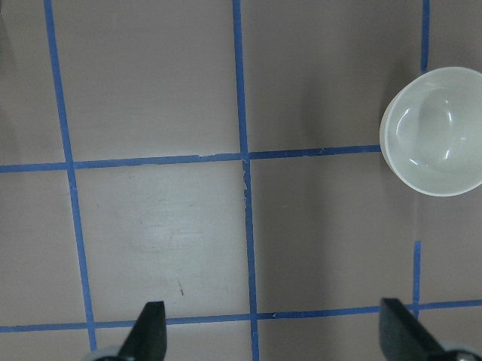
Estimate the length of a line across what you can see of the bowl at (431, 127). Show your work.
Actual span ≈ 14.2 cm
Edge pixels: (430, 71), (430, 195)
Span in pixels = 195 − 71 = 124 px
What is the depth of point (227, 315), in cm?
51.2
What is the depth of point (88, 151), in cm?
46.9
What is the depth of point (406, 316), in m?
0.13
